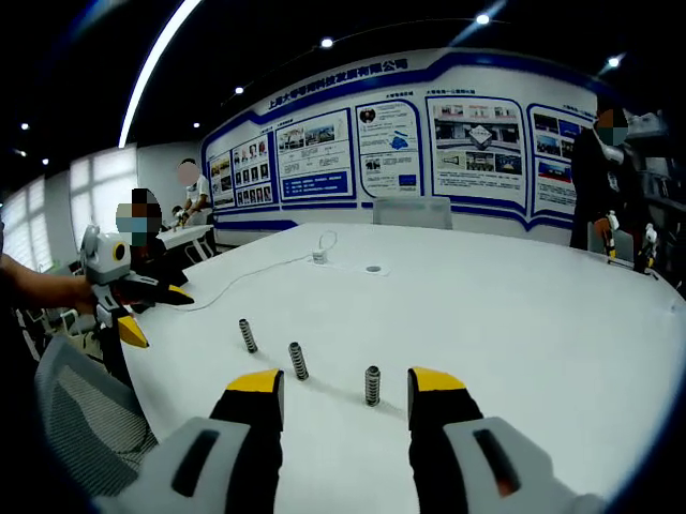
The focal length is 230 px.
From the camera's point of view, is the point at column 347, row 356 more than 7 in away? yes
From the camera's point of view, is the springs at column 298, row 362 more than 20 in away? no
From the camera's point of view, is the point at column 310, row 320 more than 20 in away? no
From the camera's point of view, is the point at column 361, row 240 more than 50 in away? no
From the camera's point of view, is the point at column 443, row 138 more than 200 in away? no
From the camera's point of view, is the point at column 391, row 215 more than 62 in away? no
